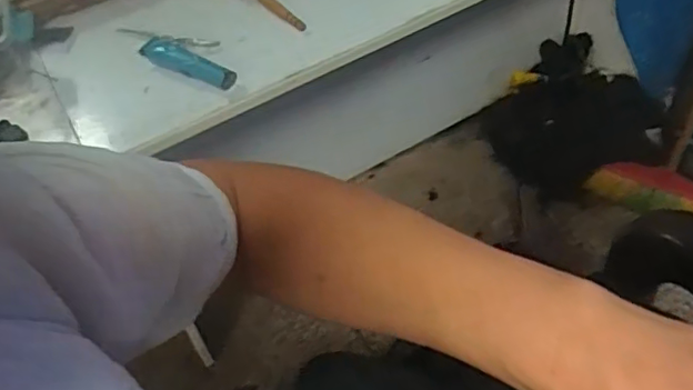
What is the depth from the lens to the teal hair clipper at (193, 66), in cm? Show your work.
Opposite edges: (145, 43), (232, 86)
True size across the line of sight ≈ 13.5 cm
Size in the image = √((232 - 145)² + (86 - 43)²) = 97 px
Focal length ≈ 640 px
Depth = focal length × true size / size in the image = 640 × 13.5 / 97 = 89.1 cm
